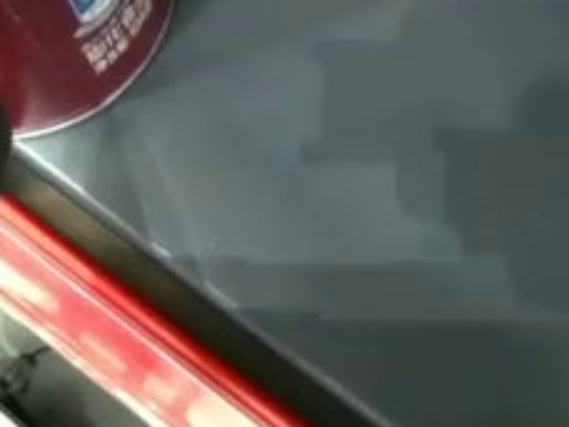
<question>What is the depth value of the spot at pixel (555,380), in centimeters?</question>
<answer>16.1 centimeters</answer>
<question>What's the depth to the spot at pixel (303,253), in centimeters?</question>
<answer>16.3 centimeters</answer>
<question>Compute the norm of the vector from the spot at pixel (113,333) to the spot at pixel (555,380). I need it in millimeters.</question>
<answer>85 millimeters</answer>
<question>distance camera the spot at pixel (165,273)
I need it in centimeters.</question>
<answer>16.3 centimeters</answer>
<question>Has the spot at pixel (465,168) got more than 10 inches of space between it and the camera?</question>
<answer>No</answer>
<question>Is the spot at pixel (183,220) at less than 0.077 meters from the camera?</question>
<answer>No</answer>
